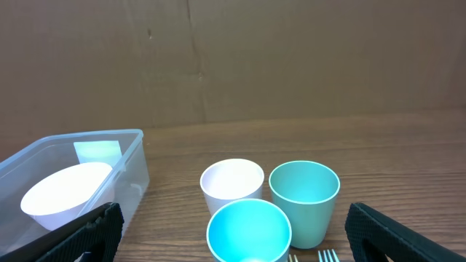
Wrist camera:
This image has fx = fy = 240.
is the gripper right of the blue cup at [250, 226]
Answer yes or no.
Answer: no
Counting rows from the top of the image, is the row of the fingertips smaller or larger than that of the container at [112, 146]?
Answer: The row number is larger for the fingertips.
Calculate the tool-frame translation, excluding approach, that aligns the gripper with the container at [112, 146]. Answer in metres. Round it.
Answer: Move 0.21 m left and 0.12 m down.
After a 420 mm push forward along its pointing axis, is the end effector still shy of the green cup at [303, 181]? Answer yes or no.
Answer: no
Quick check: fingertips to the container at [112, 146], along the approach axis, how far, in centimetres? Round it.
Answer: Roughly 28 cm ahead of the tips.
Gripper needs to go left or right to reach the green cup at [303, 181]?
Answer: Confirmed: right.
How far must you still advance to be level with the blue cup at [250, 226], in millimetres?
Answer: I'd say 115 mm.
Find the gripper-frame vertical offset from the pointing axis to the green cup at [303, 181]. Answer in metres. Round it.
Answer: You'd move 0.12 m down.
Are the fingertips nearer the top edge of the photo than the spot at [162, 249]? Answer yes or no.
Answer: Yes.
